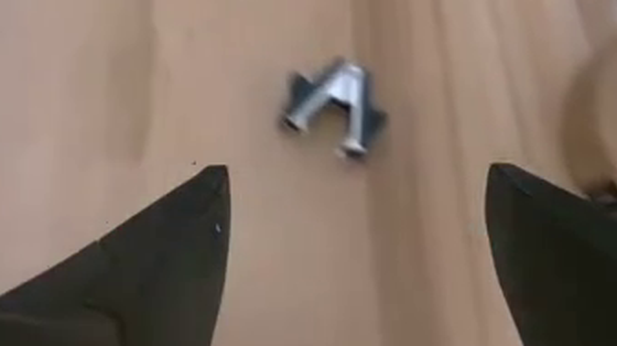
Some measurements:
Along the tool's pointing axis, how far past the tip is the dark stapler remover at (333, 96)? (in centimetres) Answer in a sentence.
To be level with the dark stapler remover at (333, 96), the gripper must still advance 18.8 centimetres.
